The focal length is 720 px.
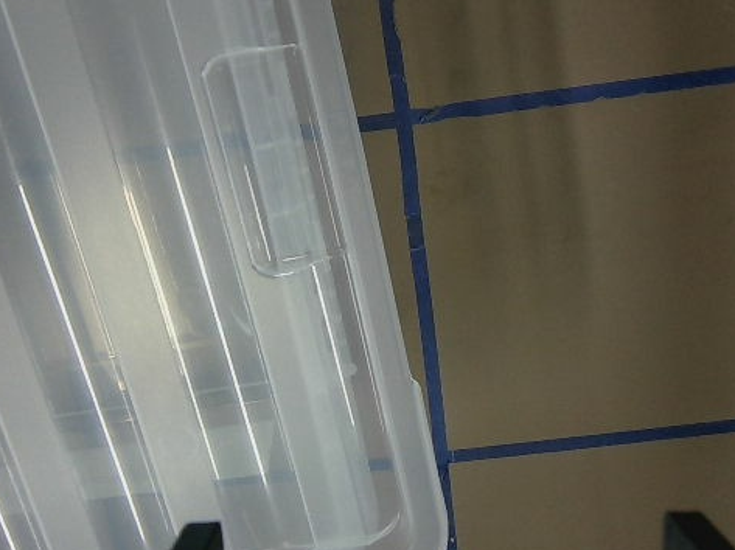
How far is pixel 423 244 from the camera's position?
18.56 inches

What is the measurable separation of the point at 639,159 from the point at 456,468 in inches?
9.74

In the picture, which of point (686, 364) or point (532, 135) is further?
point (686, 364)

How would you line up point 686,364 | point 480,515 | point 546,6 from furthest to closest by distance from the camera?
point 480,515 → point 686,364 → point 546,6

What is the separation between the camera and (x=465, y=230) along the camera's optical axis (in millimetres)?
468

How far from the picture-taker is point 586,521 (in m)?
0.528

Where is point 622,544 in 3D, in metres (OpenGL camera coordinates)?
(0.190, -0.201, -0.533)

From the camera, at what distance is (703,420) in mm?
501

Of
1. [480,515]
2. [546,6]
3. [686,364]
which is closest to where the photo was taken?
[546,6]

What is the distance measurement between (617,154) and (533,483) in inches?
9.47

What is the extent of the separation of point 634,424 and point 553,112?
8.92 inches

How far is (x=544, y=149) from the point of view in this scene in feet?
1.480

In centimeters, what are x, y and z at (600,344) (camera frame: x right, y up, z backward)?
(15.8, -4.7, -48.7)

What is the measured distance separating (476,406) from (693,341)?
154mm

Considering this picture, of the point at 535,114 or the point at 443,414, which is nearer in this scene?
the point at 535,114

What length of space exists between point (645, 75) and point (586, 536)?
1.086 feet

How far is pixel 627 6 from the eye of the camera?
0.425 m

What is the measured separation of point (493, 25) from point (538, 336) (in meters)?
0.203

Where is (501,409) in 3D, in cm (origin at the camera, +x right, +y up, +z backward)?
(9.4, -9.4, -50.4)

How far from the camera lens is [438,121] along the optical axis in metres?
0.448

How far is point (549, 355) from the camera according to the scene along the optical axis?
1.610 ft

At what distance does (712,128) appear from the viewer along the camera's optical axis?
0.443 meters

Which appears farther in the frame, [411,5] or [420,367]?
[420,367]
